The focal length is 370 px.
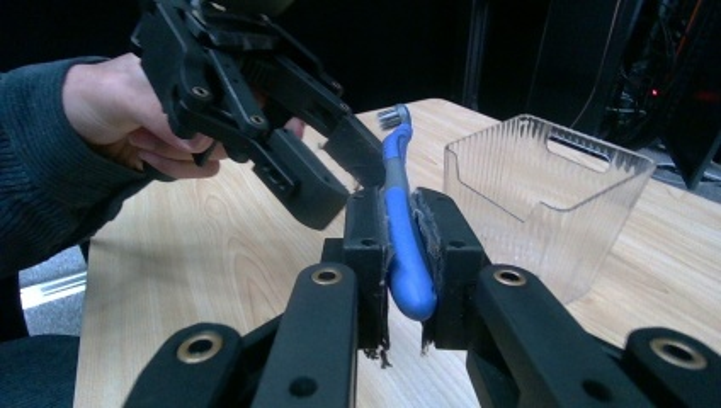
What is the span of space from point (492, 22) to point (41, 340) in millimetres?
1504

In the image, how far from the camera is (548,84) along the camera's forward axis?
56.91 inches

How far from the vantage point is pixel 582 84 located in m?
1.362

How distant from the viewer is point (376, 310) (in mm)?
78

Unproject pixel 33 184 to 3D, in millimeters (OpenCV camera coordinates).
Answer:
(-191, -11, 214)

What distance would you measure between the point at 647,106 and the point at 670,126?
0.123 meters

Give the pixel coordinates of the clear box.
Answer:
(545, 196)

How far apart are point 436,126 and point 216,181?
0.351 meters

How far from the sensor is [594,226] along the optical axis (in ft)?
0.773

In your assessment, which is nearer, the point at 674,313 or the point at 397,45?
the point at 674,313

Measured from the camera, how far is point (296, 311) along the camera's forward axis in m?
0.060

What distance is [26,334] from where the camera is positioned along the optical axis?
0.432 m

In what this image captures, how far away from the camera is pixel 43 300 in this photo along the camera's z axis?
1182 mm

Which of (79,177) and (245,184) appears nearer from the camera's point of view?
(79,177)

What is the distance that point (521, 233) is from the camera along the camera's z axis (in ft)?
0.789

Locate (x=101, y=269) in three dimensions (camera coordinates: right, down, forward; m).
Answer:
(-0.235, 0.060, 0.333)

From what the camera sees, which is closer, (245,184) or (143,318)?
(143,318)

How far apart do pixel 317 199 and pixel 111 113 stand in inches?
4.98
